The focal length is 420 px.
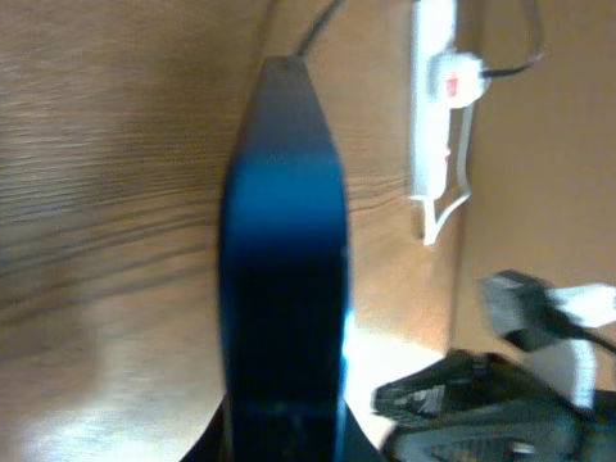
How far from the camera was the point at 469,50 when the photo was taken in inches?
26.69

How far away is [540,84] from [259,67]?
0.748 metres

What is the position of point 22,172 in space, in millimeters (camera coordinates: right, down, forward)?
(-83, -17, 116)

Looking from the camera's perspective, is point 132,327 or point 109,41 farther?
point 132,327

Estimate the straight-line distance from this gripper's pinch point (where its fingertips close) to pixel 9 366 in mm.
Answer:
87

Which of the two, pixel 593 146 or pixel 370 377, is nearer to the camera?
pixel 370 377

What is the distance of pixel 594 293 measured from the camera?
0.257 metres

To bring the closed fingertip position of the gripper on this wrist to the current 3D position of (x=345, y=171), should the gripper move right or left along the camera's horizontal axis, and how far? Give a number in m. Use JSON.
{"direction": "right", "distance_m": 0.033}

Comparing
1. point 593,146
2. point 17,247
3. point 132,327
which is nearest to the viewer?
point 17,247

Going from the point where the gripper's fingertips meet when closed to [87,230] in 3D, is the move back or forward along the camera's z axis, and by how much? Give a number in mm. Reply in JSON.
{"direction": "forward", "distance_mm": 41}

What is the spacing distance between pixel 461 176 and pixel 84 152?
2.271 feet

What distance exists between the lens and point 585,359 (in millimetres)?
251

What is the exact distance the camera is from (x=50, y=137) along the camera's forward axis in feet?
0.401

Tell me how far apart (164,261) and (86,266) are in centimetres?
3.4

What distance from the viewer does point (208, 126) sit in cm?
18.1

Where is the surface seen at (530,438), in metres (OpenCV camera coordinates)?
(0.119, 0.111, 0.227)

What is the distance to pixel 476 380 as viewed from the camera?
0.960 ft

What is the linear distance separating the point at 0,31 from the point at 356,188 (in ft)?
0.843

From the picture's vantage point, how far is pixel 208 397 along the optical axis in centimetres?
20.2

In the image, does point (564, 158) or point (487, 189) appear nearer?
point (564, 158)

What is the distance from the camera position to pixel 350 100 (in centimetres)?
30.8

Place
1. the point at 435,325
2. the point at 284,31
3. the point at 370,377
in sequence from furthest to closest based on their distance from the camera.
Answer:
the point at 435,325 → the point at 370,377 → the point at 284,31

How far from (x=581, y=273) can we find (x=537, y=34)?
0.447 meters

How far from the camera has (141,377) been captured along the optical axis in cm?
16.4

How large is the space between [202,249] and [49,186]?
0.074 metres

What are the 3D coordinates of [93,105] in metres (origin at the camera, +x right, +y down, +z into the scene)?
(-0.070, -0.041, 0.133)

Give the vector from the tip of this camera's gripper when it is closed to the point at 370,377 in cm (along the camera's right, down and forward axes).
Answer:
(6.8, 11.5, 33.1)
